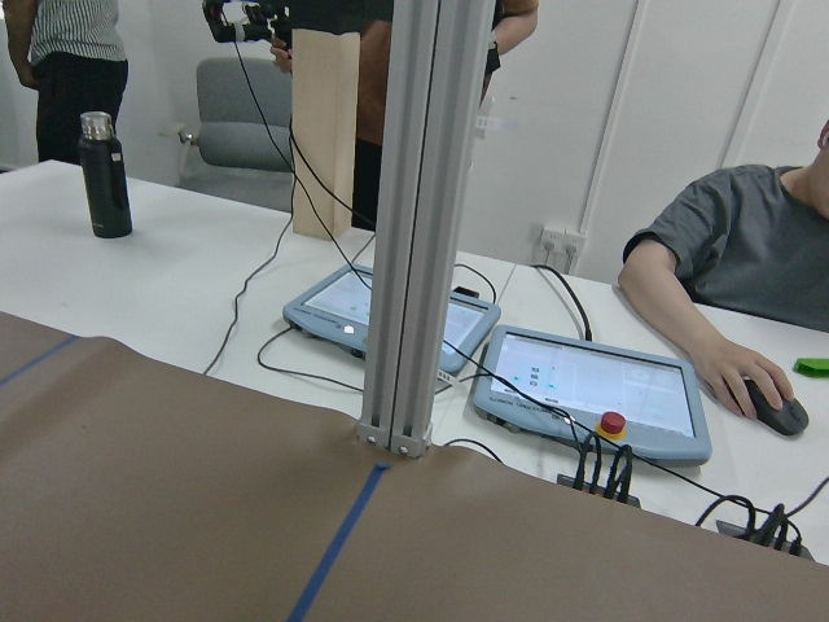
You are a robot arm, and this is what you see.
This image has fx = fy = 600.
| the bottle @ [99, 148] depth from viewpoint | 106 cm |
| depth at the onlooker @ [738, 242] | 114 cm |
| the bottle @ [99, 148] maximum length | 23 cm |
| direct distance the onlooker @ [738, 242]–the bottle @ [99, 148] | 119 cm |
